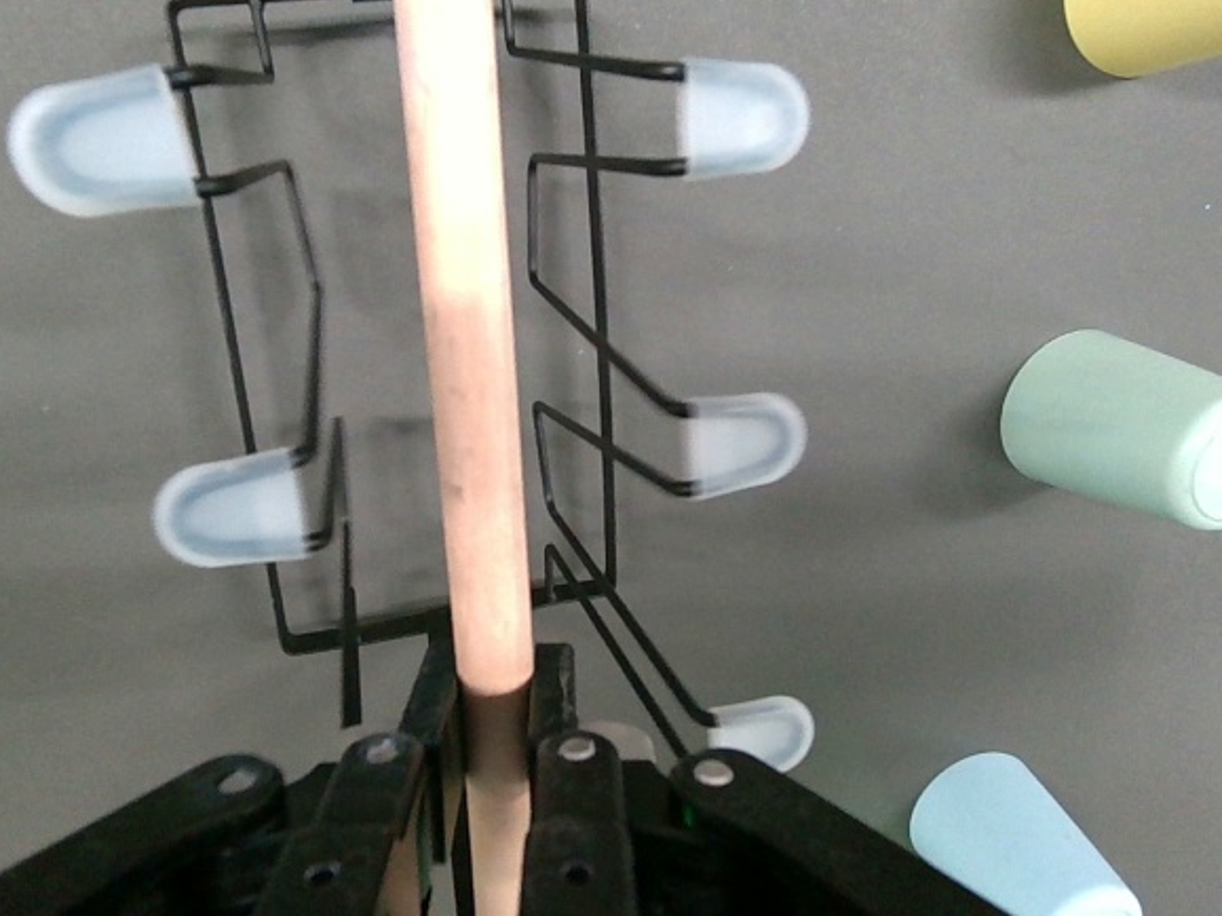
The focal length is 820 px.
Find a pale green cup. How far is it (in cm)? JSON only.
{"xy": [1111, 421], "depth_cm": 32.1}
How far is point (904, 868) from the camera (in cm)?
9.1
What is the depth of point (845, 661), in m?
0.40
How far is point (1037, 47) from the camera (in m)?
0.33
